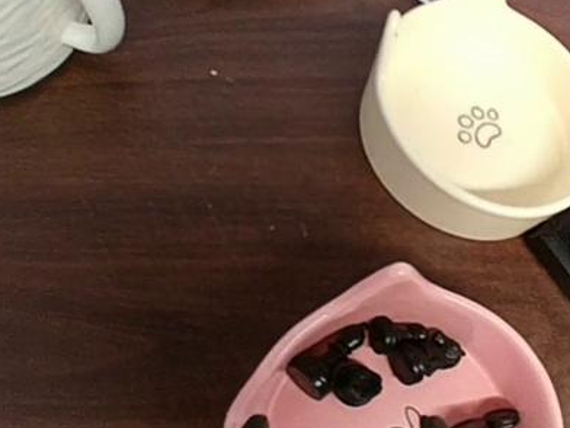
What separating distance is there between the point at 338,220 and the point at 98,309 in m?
0.117

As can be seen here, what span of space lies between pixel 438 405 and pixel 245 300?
0.095 m

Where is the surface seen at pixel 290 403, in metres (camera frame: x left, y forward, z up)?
(-0.001, 0.187, -0.076)

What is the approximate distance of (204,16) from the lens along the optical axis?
265mm

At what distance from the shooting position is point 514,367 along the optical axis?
17.9cm

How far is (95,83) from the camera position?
0.244 meters

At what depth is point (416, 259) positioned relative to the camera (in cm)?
22.3

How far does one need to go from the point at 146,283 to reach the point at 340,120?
125 mm

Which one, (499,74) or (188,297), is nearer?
(188,297)

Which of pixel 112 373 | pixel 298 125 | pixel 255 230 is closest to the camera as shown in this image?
pixel 112 373

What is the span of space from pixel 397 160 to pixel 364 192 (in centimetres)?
2.9

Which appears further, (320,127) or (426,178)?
(320,127)

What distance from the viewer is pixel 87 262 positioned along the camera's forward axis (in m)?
0.212

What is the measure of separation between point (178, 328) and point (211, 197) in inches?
2.44

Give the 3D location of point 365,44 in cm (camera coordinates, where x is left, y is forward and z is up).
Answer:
(-4.5, 26.6, 9.7)

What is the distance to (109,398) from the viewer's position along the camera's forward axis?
192 millimetres

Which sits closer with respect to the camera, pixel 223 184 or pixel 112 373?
pixel 112 373

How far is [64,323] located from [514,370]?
0.193 meters

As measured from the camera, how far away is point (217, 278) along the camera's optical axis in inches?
8.43

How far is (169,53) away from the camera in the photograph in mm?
254

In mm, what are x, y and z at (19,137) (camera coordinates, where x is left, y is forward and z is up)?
(140, 231, 38)

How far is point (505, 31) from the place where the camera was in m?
0.243

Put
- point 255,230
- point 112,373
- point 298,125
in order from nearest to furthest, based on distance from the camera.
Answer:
point 112,373, point 255,230, point 298,125
